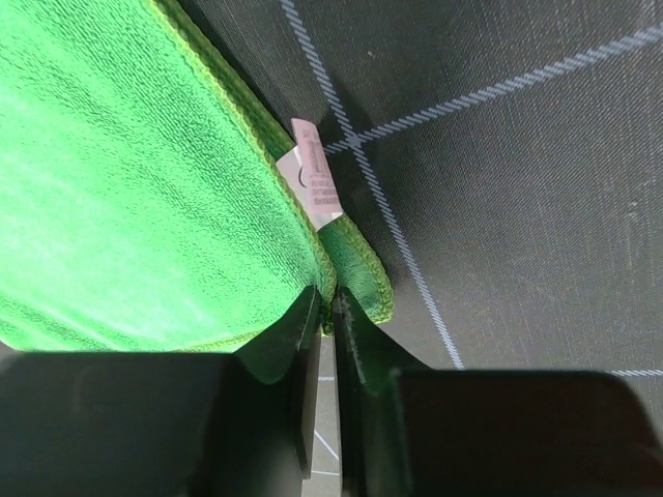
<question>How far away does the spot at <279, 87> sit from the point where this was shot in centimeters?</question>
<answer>11.2</answer>
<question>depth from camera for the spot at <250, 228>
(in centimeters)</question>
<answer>14.6</answer>
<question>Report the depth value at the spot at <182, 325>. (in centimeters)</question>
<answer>20.7</answer>
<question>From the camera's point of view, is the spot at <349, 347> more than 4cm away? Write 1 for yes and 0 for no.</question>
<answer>1</answer>
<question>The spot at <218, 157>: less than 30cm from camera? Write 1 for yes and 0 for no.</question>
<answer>1</answer>
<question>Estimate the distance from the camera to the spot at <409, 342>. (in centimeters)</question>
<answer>16.3</answer>
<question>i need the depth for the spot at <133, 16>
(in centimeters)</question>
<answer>10.8</answer>
